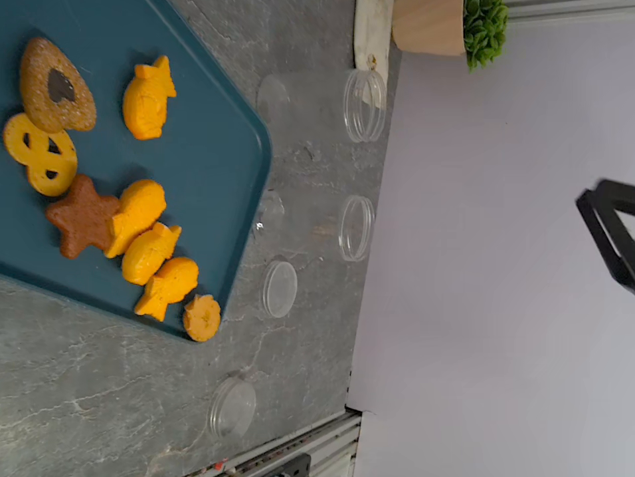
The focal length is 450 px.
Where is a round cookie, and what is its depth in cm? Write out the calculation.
Location: (58, 102)
Opposite edges: (20, 86), (85, 83)
Size in the image = √((85 − 20)² + (86 − 83)²) = 65 px
Real size ≈ 3.8 cm
Depth = focal length × real size ÷ size in the image = 450 × 3.8 ÷ 65 = 26.3 cm
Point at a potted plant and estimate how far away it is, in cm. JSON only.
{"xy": [448, 6], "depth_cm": 65.7}
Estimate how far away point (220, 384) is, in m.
0.473
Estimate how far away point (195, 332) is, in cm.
40.1
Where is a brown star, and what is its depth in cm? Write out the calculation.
Location: (81, 213)
Opposite edges: (60, 199), (109, 245)
Size in the image = √((109 − 60)² + (245 − 199)²) = 67 px
Real size ≈ 4.2 cm
Depth = focal length × real size ÷ size in the image = 450 × 4.2 ÷ 67 = 28.2 cm
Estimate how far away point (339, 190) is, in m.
0.656
